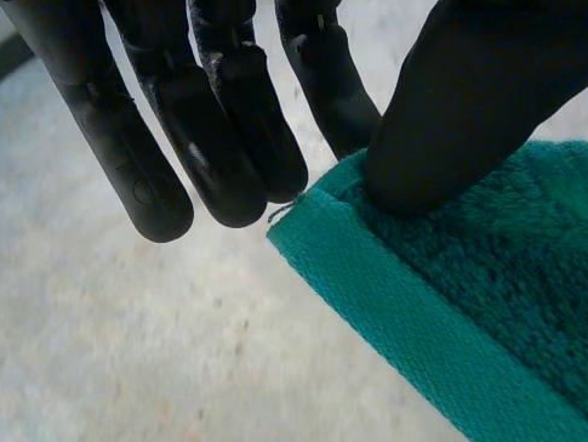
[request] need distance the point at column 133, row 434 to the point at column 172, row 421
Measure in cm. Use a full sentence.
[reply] The direct distance between the point at column 133, row 434 and the point at column 172, row 421 works out to 6.0 cm.
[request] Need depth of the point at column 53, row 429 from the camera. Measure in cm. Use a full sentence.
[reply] The z-distance from the camera to the point at column 53, row 429 is 70.3 cm.
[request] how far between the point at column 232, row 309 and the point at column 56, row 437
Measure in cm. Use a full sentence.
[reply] In the real scene, the point at column 232, row 309 and the point at column 56, row 437 are separated by 32.1 cm, point to point.
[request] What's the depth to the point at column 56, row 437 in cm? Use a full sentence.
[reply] From the viewpoint of this photo, the point at column 56, row 437 is 69.5 cm away.
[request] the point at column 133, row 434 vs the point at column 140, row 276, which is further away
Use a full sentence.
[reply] Comparing how far the point at column 133, row 434 and the point at column 140, row 276 are from the camera, the farther is the point at column 140, row 276.
